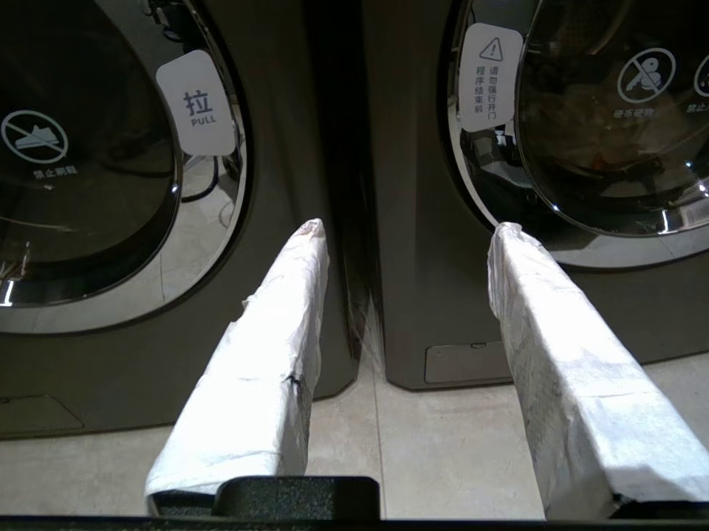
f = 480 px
Prompt: What's the depth of the spot at (670, 302) in this frame? Tell me briefly.
Response: The spot at (670, 302) sits about 71.1 cm away.

Prompt: farther from camera: the spot at (588, 39) than the unnumbered washer at (77, 185)? Yes or no?
Response: no

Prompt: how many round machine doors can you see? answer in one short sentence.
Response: there are two round machine doors.

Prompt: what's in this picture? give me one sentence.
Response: two white-wrapped gripper fingers point toward a pair of dark front-loading laundry machines standing side by side on a light tiled floor.

Prompt: how far away is the unnumbered washer at (77, 185) from the spot at (215, 191)
Tell me briefly.
Response: Around 13.9 cm, point to point.

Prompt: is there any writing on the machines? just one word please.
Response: yes

Prompt: How far is the spot at (215, 191) from where the picture was taken? Tell me briefly.
Response: Somewhere near 50.2 cm.

